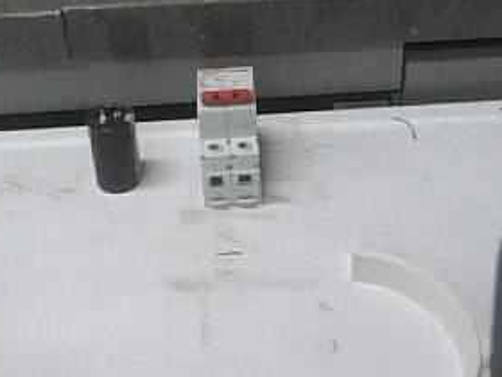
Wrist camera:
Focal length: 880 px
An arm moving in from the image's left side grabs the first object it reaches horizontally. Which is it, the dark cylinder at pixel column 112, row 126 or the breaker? The dark cylinder.
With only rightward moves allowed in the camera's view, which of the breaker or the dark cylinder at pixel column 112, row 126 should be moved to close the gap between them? The dark cylinder.
